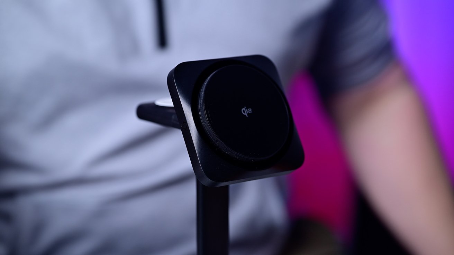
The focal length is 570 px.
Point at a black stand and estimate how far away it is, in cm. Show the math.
Position in the image: (205, 194)
Opposite edges: (153, 103), (228, 254)
Size in the image = √((228 - 153)² + (254 - 103)²) = 169 px
Actual size ≈ 9.9 cm
Depth = focal length · actual size / size in the image = 570 · 9.9 / 169 = 33.4 cm
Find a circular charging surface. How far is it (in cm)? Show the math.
Position in the image: (244, 113)
Opposite edges: (215, 71), (274, 155)
Size in the image = √((274 - 215)² + (155 - 71)²) = 103 px
Actual size ≈ 5.6 cm
Depth = focal length · actual size / size in the image = 570 · 5.6 / 103 = 31.0 cm
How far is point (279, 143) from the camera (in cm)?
31.5
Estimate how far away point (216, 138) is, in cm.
29.5
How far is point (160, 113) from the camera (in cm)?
33.5
